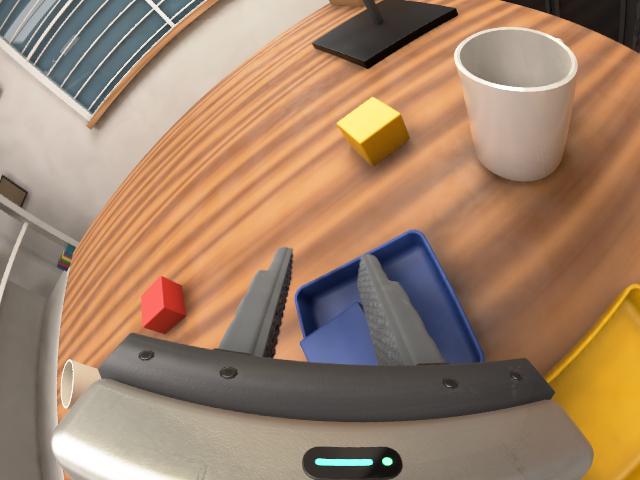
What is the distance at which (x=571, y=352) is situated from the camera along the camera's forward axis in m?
0.121

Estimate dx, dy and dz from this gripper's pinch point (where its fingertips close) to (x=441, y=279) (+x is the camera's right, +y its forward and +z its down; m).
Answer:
(0.082, -0.013, 0.009)

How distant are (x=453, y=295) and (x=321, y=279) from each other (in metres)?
0.099

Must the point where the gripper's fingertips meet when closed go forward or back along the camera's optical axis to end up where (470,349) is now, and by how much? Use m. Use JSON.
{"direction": "back", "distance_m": 0.041}

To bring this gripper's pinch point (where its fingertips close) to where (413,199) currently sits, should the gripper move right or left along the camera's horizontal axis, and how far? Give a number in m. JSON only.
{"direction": "right", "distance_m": 0.077}

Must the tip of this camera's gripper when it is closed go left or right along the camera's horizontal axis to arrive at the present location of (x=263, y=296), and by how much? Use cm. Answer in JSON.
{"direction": "left", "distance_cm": 3.0}

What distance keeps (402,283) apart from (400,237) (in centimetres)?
3.5

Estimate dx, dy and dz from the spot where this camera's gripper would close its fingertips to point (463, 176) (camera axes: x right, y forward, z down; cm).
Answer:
(11.9, 2.1, -7.4)

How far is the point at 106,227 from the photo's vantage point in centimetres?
65.6

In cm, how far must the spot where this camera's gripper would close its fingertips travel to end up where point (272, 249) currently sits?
10.6

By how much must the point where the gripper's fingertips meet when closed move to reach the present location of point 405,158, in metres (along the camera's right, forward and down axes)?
(0.078, 0.060, -0.098)

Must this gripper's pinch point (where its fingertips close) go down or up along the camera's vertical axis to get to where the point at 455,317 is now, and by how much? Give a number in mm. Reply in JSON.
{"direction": "down", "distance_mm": 34}

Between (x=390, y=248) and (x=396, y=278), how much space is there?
0.024m

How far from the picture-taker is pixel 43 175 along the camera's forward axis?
1501 mm

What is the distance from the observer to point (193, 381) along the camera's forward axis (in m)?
0.061

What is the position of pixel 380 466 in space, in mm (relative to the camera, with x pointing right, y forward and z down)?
(11, 43, 42)

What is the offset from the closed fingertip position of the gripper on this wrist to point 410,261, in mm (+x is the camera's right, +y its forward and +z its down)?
(65, 10, -3)

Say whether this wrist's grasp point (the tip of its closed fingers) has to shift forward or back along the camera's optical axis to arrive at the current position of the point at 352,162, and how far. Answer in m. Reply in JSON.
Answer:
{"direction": "forward", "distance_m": 0.092}

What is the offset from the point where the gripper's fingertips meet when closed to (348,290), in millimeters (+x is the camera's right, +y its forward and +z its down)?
(19, 25, 21)

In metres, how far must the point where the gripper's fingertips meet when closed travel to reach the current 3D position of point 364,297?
0.042
